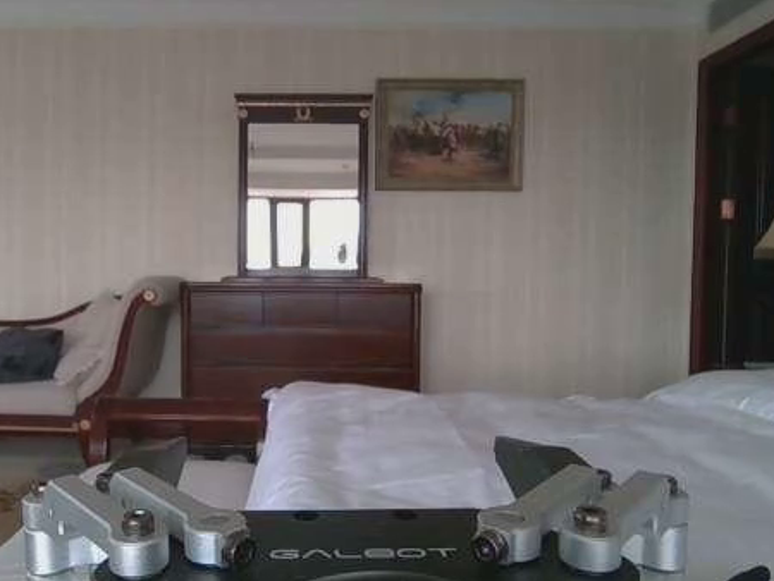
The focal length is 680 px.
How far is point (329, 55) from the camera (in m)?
3.687
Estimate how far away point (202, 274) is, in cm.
371.0
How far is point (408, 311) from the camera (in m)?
3.256
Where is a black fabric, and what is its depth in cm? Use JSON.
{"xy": [21, 354], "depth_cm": 317.8}
